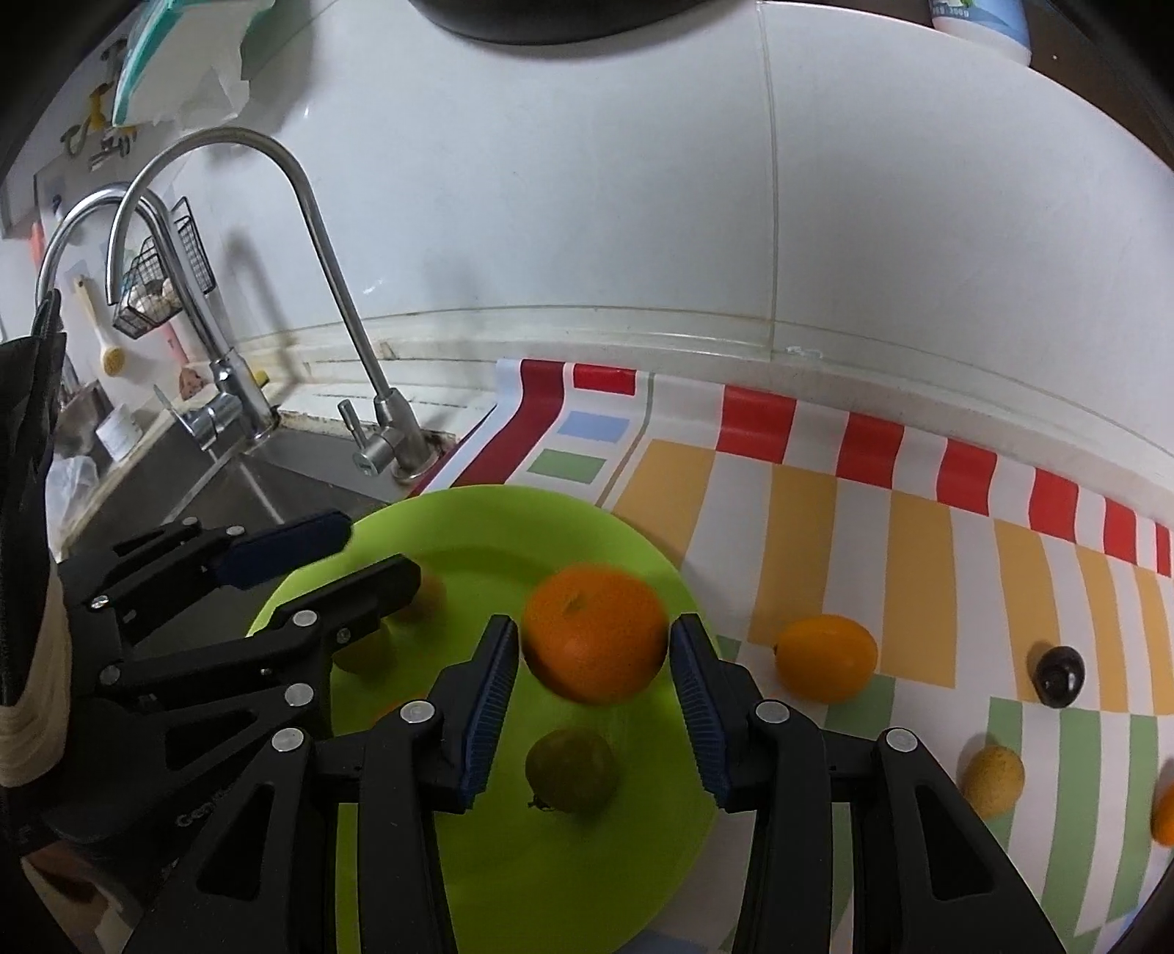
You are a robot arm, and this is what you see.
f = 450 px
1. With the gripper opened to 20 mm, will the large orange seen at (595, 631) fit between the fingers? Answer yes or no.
No.
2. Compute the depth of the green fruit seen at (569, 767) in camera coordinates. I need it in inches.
5 in.
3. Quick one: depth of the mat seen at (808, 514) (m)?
0.21 m.
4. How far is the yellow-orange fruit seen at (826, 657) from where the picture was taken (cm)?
13 cm.
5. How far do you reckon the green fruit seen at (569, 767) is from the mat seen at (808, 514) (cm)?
16 cm.
